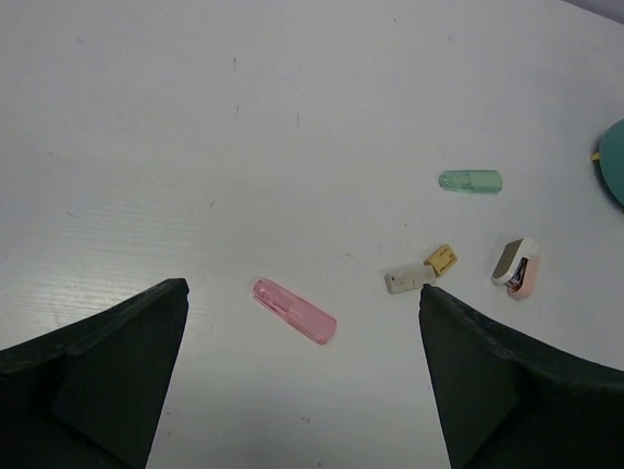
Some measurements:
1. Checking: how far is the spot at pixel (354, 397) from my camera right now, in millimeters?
Depth: 396 mm.
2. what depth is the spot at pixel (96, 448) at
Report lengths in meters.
That's 0.090 m.
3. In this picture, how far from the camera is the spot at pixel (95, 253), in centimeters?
That's 35.4 cm.
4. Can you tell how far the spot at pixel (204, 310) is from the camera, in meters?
0.371 m from the camera.
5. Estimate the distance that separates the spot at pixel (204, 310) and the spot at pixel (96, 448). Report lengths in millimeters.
The distance is about 286 mm.
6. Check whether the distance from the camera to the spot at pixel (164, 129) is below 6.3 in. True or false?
false
